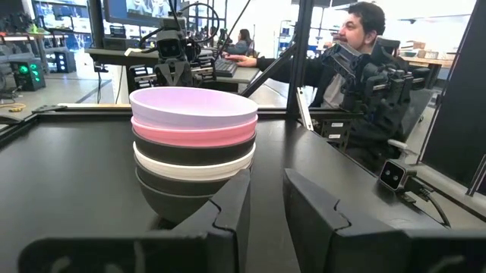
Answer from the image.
Is the dark bowl @ 168,154 less than 9 centimetres from the gripper's fingertips?
No.

Say whether the arm needs to shift left or right to align with the pink bowl @ 228,136.
left

Need the left-right offset of the white bowl @ 216,171 wrt the fingertips. [centimeters] Digits only. Positive means right.
-4.1

Please estimate how far the pink bowl @ 228,136 lies ahead of the gripper tips along its pointing axis. [centimeters] Digits only.
14.4

